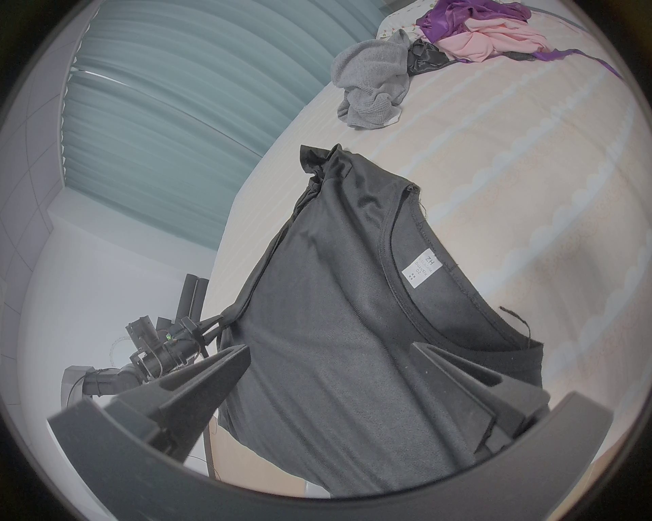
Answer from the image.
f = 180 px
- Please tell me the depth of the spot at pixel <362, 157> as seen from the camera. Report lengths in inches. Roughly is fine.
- about 8 inches
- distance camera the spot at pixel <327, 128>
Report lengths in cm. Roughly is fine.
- about 41 centimeters
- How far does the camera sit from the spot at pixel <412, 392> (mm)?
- about 103 millimeters
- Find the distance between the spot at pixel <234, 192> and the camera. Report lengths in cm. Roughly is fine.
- about 163 centimeters
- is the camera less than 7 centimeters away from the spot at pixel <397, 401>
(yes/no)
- no
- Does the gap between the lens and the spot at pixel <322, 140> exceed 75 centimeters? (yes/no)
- no
